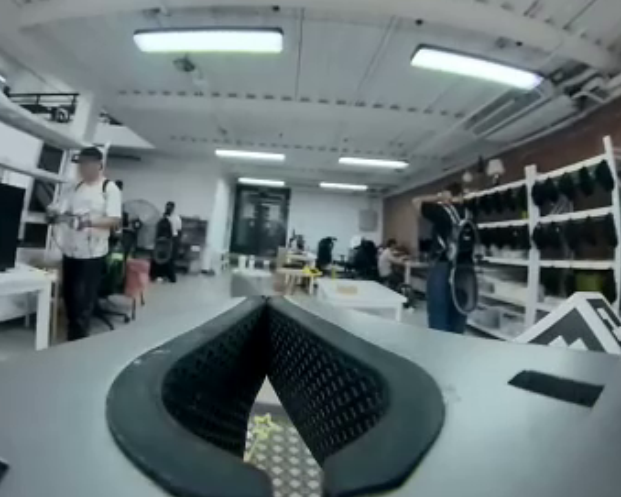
How far away does the point at (435, 8) sit from the point where this was shot, in feet? Roughly is fine.
I'd say 4 ft.

How far away does the point at (235, 147) sit from the point where this was shot, in feet? Roughly is fine.
15 ft or so.

Which is at less depth: the point at (447, 37) or the point at (198, 41)?
The point at (198, 41) is closer.

Estimate the distance from the camera to the point at (147, 162). Answer in feet. Roughly is fine.
Roughly 15 ft from the viewpoint.

Quick one: depth of the point at (204, 178), in feet? Roughly is fine.
Roughly 16 ft.

I'd like the distance from the camera to the point at (76, 314). Answer in feet. Roughly is fine.
About 6 ft from the camera.

